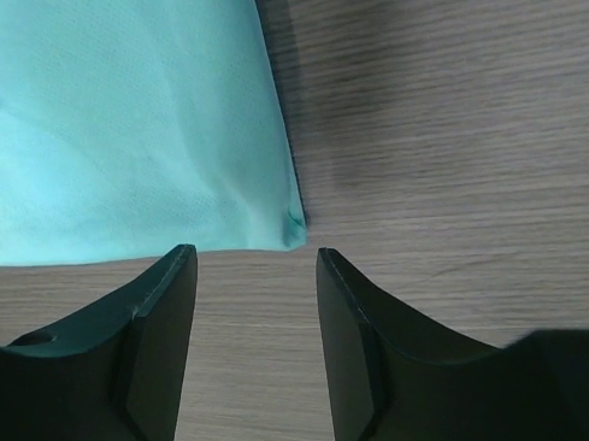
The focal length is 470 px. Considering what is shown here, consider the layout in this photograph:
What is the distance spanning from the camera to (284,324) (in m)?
0.22

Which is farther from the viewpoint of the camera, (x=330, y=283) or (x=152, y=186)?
(x=152, y=186)

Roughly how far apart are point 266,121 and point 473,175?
7.0cm

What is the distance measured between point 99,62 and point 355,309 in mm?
115

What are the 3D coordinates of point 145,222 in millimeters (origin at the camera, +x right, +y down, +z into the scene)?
(-59, 1, 183)

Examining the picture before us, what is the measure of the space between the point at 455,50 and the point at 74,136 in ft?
0.43

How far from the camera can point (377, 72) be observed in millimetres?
144

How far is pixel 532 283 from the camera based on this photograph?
0.18 metres

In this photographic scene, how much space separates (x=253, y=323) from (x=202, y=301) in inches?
1.02

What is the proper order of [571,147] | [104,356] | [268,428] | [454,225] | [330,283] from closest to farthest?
[104,356] → [330,283] → [571,147] → [454,225] → [268,428]

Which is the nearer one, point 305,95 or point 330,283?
point 330,283

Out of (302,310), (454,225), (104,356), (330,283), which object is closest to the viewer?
(104,356)

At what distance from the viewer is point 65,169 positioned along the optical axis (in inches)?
6.95

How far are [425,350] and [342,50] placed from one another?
10.1cm

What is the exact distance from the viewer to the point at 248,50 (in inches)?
5.37

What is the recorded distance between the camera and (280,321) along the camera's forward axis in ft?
0.72

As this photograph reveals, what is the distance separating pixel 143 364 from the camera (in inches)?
3.37

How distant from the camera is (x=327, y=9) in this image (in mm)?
136

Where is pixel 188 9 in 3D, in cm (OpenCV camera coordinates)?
(-3.0, -6.0, 12.9)

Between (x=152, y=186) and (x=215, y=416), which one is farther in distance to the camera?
(x=215, y=416)

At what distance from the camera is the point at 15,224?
19.8 centimetres

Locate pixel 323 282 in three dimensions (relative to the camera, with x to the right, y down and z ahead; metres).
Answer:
(0.008, 0.017, 0.135)

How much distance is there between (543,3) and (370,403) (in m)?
0.11
